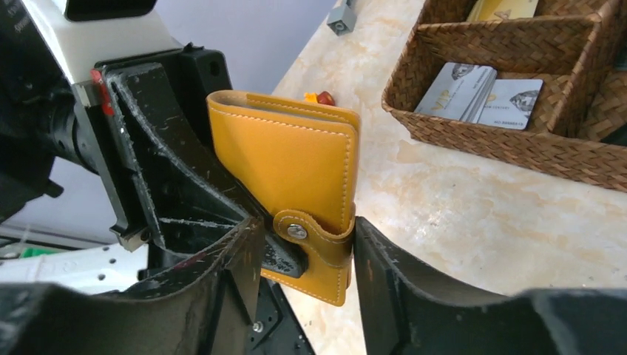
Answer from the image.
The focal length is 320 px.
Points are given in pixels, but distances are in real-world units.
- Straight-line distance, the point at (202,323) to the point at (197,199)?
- Best guess: 10.7 cm.
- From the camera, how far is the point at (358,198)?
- 39.9 cm or so.
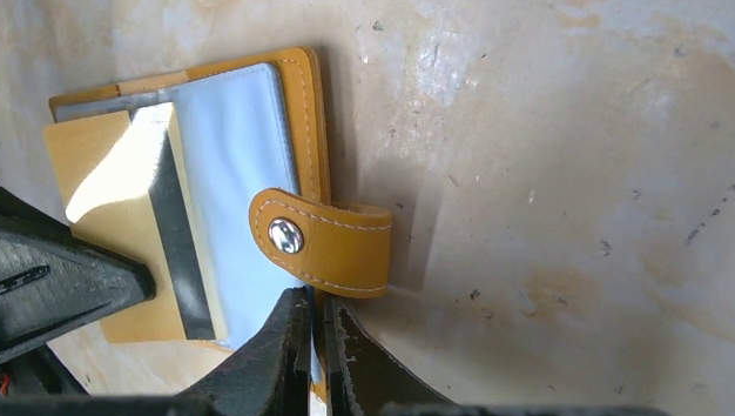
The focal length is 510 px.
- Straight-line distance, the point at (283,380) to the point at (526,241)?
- Best guess: 6.1 cm.
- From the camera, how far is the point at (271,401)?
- 6.8 cm or so.
